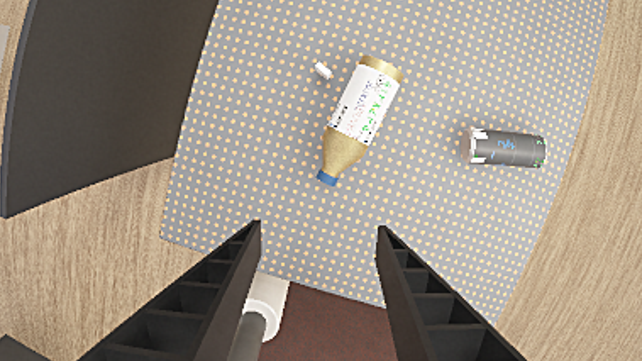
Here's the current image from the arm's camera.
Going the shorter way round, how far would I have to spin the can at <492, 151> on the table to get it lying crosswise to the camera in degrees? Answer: 1
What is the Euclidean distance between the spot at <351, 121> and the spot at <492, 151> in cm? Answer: 21
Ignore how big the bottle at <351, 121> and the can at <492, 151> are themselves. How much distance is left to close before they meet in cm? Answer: 12
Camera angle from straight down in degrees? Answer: 10
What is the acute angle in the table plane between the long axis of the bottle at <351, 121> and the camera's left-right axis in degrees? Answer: 64
